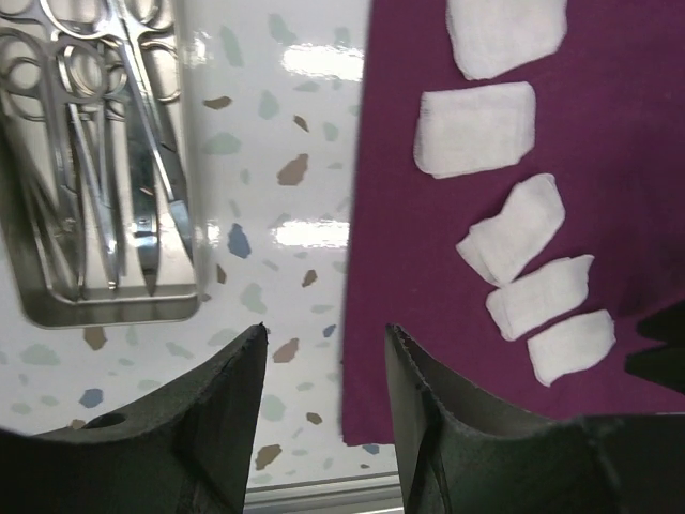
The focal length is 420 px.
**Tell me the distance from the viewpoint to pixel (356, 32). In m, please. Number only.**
0.221

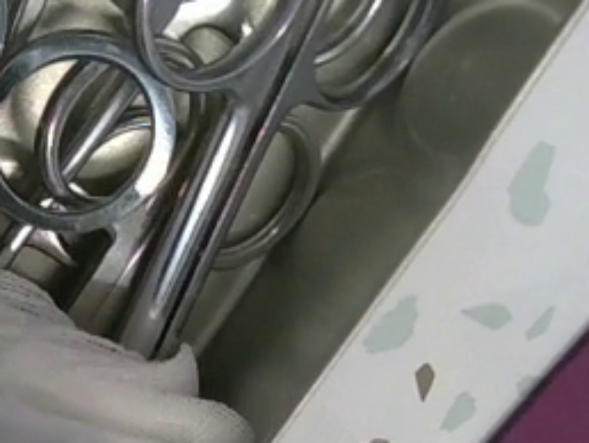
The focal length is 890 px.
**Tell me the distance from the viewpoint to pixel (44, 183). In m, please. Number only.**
0.124

